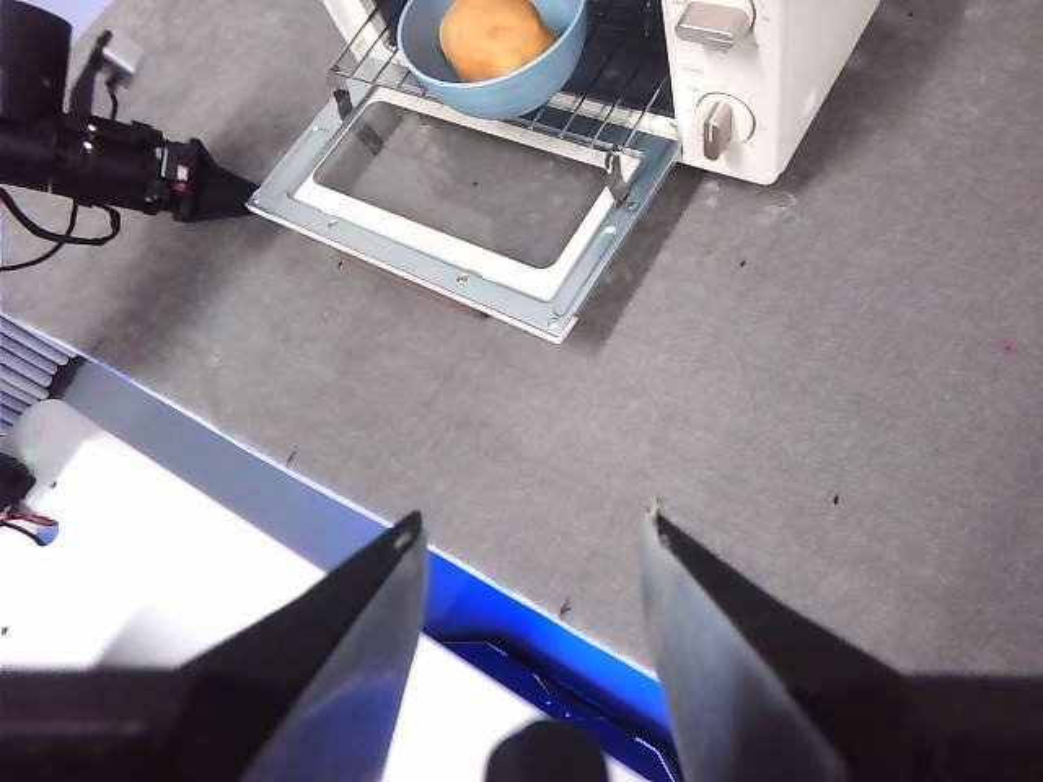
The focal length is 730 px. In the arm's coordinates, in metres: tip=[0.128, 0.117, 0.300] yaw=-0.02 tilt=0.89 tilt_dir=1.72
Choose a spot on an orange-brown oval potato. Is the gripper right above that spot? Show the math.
Orange-brown oval potato: pixel (496, 35)
Spot straight below the gripper: (646, 701)
Offset right in the picture ≈ -0.053 m
Offset up in the picture ≈ 0.348 m
Picture right, in the arm's axes = (cos(yaw), sin(yaw)) = (cos(-0.02), sin(-0.02)) = (1.000, -0.020)
Picture up, in the arm's axes = (-sin(yaw), cos(yaw)) = (0.020, 1.000)
Move = offset right × picture right + offset up × picture up = -0.053 × (1.000, -0.020) + 0.348 × (0.020, 1.000) = (-0.046, 0.349) m
New position = tip + move = (0.128, 0.117) + (-0.046, 0.349) = (0.082, 0.466) m
Length of the move = √((-0.046)² + 0.349²) = 0.352 m
Lined up (within 0.02 m)? 0.352 ≥ 0.02, so no
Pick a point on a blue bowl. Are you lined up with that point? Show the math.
Blue bowl: pixel (509, 96)
Spot straight below the gripper: (646, 701)
Offset right in the picture ≈ -0.049 m
Offset up in the picture ≈ 0.316 m
Picture right, in the arm's axes = (cos(yaw), sin(yaw)) = (cos(-0.02), sin(-0.02)) = (1.000, -0.020)
Picture up, in the arm's axes = (-sin(yaw), cos(yaw)) = (0.020, 1.000)
Move = offset right × picture right + offset up × picture up = -0.049 × (1.000, -0.020) + 0.316 × (0.020, 1.000) = (-0.043, 0.317) m
New position = tip + move = (0.128, 0.117) + (-0.043, 0.317) = (0.085, 0.434) m
Length of the move = √((-0.043)² + 0.317²) = 0.320 m
Lined up (within 0.02 m)? 0.320 ≥ 0.02, so no
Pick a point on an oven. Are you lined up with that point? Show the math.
Oven: pixel (768, 83)
Spot straight below the gripper: (646, 701)
Offset right in the picture ≈ 0.094 m
Offset up in the picture ≈ 0.294 m
Picture right, in the arm's axes = (cos(yaw), sin(yaw)) = (cos(-0.02), sin(-0.02)) = (1.000, -0.020)
Picture up, in the arm's axes = (-sin(yaw), cos(yaw)) = (0.020, 1.000)
Move = offset right × picture right + offset up × picture up = 0.094 × (1.000, -0.020) + 0.294 × (0.020, 1.000) = (0.100, 0.292) m
New position = tip + move = (0.128, 0.117) + (0.100, 0.292) = (0.228, 0.409) m
Length of the move = √(0.100² + 0.292²) = 0.309 m
Lined up (within 0.02 m)? 0.309 ≥ 0.02, so no
